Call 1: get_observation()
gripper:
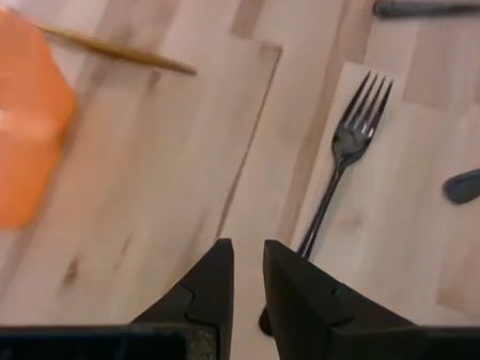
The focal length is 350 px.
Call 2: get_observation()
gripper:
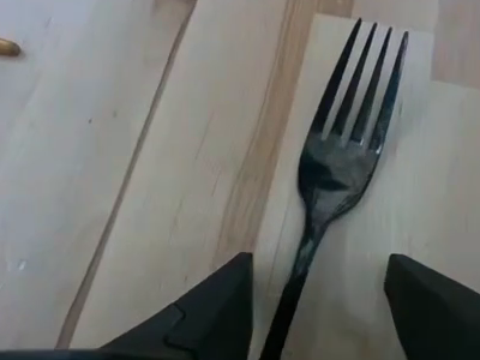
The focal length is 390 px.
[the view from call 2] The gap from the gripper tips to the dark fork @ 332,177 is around 2.7 centimeters.
